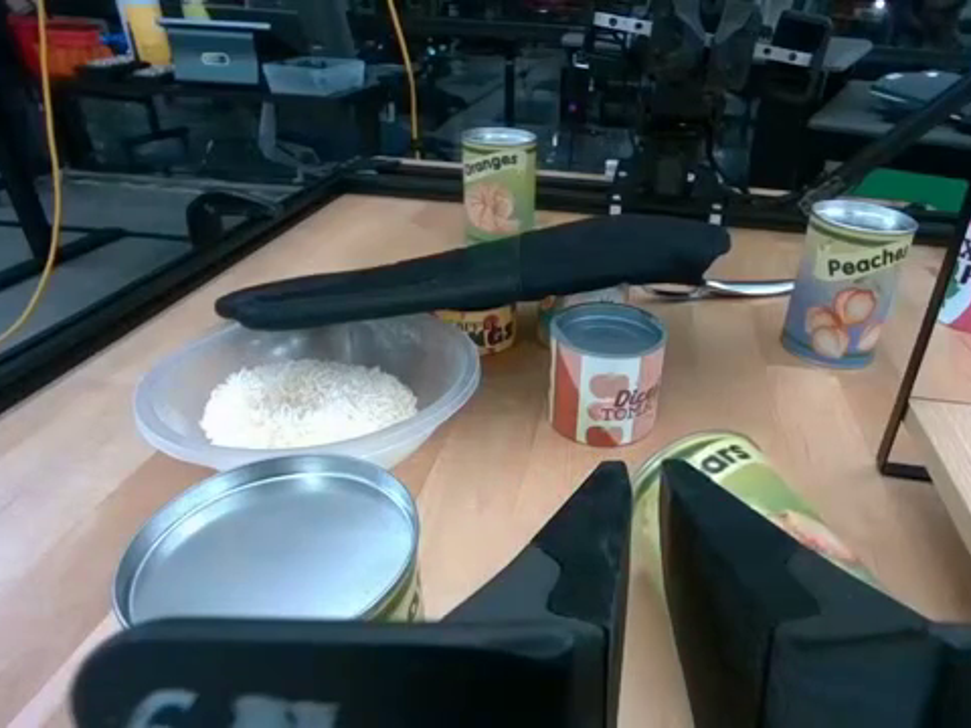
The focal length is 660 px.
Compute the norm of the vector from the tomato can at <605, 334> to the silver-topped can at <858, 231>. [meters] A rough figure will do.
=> 0.18
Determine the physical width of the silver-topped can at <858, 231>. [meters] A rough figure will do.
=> 0.06
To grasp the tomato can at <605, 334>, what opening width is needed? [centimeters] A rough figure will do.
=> 6
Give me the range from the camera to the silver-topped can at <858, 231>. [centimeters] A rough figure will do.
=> 40
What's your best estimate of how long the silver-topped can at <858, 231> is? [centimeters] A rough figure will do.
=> 11
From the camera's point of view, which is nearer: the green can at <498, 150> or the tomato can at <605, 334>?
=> tomato can
